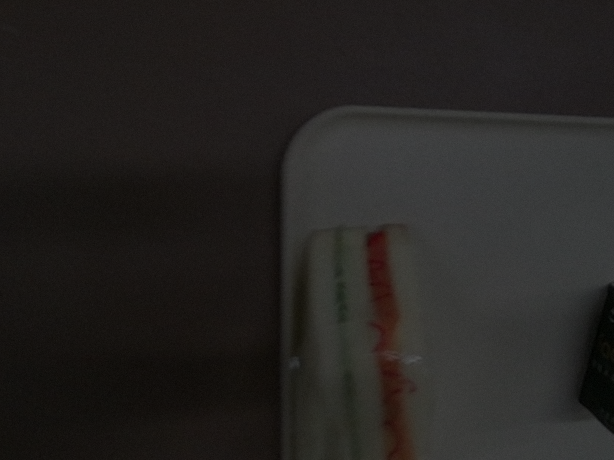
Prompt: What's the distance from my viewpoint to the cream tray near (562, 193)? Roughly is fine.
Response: The cream tray near (562, 193) sits about 29 cm away.

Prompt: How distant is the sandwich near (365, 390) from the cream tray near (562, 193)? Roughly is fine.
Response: Around 16 cm, point to point.

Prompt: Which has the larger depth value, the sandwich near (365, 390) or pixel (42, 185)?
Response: That would be pixel (42, 185).

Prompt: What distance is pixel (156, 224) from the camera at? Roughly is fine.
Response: The depth is 29 cm.

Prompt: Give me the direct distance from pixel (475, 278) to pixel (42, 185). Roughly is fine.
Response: They're about 22 cm apart.

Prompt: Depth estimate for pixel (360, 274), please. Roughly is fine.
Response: I'd say 25 cm.

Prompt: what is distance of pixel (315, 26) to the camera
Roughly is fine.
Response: The depth is 28 cm.

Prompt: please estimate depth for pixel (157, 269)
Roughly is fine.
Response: The camera is 30 cm from pixel (157, 269).

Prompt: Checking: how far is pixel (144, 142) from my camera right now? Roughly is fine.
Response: Close to 29 cm.

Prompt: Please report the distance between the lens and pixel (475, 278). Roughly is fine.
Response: Looks like 30 cm.

